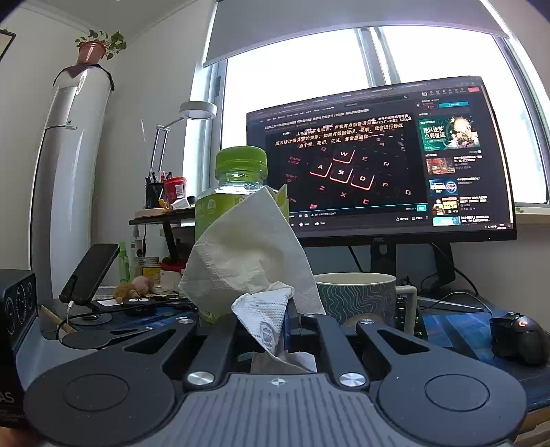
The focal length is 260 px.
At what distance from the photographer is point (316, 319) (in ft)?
0.31

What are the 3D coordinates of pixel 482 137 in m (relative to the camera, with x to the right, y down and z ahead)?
(0.397, -0.205, 0.339)

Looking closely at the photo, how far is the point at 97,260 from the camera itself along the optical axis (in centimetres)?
37.6

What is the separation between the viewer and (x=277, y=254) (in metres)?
0.14

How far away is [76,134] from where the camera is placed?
762 mm

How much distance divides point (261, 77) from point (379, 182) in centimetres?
77.1

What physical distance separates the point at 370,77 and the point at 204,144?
2.252ft

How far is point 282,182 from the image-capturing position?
56.1 cm

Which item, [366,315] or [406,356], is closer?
[406,356]

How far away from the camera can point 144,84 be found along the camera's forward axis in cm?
96.0

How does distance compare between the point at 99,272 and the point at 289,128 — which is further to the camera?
the point at 289,128

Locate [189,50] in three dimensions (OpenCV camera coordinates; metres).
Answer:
(-0.402, -0.903, 0.893)

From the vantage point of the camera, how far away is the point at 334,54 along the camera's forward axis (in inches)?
30.78

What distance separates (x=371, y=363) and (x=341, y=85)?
3.164 ft

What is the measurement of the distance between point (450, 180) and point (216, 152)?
850mm

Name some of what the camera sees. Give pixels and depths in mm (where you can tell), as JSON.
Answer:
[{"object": "bottle", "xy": [241, 165], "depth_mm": 174}, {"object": "stand", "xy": [98, 319], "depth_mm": 346}, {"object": "tissue", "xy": [251, 254], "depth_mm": 136}, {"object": "mouse", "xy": [519, 337]}, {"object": "patterned mug", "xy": [358, 296], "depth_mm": 184}]

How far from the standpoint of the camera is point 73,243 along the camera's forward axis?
828 millimetres

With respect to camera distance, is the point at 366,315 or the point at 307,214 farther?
the point at 307,214
